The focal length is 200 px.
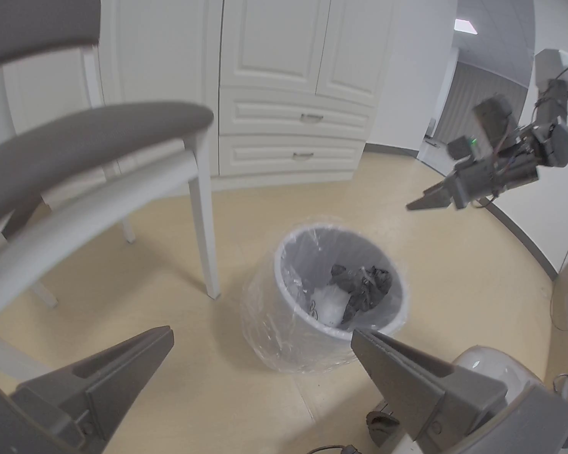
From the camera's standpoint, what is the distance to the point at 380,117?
1.63 meters

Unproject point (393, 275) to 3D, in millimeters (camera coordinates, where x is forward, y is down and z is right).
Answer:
(325, 83, 196)

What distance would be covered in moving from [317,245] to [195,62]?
0.68 metres

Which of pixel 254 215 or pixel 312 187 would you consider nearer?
pixel 254 215

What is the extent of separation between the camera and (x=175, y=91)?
0.53 m

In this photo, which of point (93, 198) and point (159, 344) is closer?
point (159, 344)

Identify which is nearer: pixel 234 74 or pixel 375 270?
pixel 375 270

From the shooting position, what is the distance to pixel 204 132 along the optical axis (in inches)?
9.14

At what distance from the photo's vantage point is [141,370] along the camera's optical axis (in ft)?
0.18

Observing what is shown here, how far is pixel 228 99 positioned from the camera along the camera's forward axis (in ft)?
2.06

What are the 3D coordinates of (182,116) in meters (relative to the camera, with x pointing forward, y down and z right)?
(0.176, -0.118, -0.103)

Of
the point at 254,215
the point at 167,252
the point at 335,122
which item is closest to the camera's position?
the point at 167,252

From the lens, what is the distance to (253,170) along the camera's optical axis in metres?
0.88

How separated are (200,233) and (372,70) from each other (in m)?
1.04

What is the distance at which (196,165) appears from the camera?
250mm

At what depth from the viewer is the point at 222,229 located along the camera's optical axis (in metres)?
0.68

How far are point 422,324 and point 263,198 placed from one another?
0.77 m

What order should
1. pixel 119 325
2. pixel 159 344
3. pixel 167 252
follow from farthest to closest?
pixel 167 252, pixel 119 325, pixel 159 344

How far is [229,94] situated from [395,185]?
1209 mm

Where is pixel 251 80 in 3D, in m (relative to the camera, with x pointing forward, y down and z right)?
(0.613, -0.534, -0.103)

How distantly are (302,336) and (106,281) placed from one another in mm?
564

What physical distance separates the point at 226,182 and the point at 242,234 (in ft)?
1.04

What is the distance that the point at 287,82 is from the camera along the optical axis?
67.1 cm
